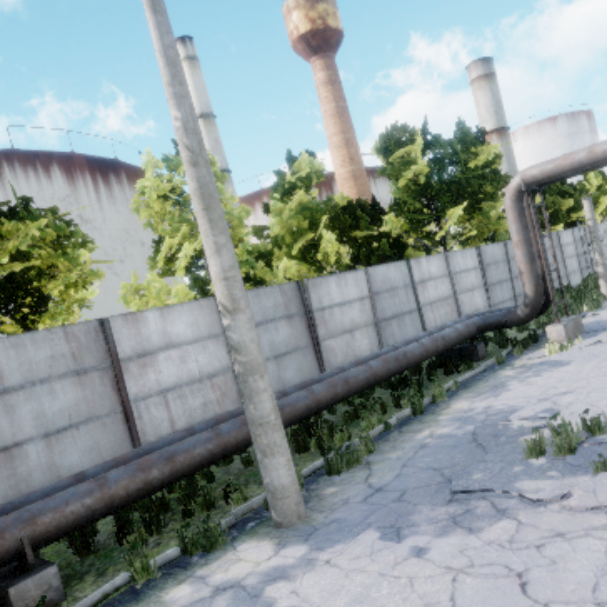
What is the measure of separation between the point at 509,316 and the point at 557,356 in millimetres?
2678

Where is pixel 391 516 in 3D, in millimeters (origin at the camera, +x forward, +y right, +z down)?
(6881, 1178, 2828)

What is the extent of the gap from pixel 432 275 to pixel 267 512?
46.9 feet

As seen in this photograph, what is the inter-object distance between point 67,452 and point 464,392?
28.1ft

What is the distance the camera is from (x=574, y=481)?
6.30 meters

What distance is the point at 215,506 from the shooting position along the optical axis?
9346 millimetres

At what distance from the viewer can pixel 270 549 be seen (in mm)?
6957

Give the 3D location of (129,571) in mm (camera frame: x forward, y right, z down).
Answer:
(7185, -2242, 3518)

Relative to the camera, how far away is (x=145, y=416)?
461 inches

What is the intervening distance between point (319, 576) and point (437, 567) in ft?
4.51

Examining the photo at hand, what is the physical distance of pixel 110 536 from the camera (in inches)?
368

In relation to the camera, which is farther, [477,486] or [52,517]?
[52,517]

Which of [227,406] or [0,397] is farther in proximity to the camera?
[227,406]

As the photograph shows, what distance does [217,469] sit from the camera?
11.8 metres

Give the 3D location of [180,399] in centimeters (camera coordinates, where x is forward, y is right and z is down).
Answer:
(1232, -268, 217)

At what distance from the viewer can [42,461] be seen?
10184 millimetres

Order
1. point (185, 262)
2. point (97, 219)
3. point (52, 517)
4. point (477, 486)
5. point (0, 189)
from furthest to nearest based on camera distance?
1. point (97, 219)
2. point (0, 189)
3. point (185, 262)
4. point (52, 517)
5. point (477, 486)

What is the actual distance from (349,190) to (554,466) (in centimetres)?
6830

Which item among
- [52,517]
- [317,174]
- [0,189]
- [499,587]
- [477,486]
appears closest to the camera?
[499,587]

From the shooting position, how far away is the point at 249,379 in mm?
7545

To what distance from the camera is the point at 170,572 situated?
716cm

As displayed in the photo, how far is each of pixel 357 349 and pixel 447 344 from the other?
3008 millimetres

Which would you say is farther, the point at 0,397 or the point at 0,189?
the point at 0,189
